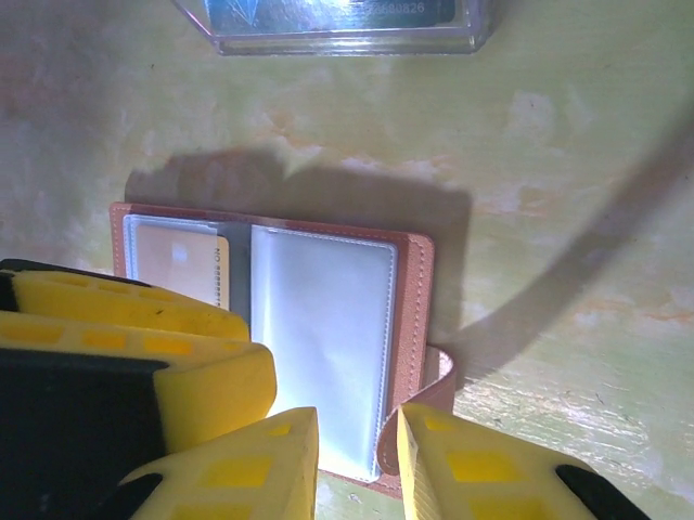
Operator: Depth reading at the spot at [39, 433]? (in metres) No need to be exact. Leave out the unit.
Robot: 0.06
Operator: Give the depth of the spot at [145, 252] relative to the camera. (in metres) No need to be exact. Leave out the unit.
Robot: 0.19
Operator: Is it the spot at [447, 378] or the spot at [678, 225] that's closer to the camera?
Robot: spot at [678, 225]
Operator: What depth does the camera see the spot at [292, 355] at? (in metres) No need to be exact. Leave out the unit.
Robot: 0.17
Operator: Is the spot at [251, 198] in front of the spot at [277, 23], as seen from the camera?
Robot: no
Operator: How far apart, point to point, are the spot at [678, 225] and the spot at [277, 23]? (in metres) No need to be exact. Leave out the unit.
Robot: 0.15
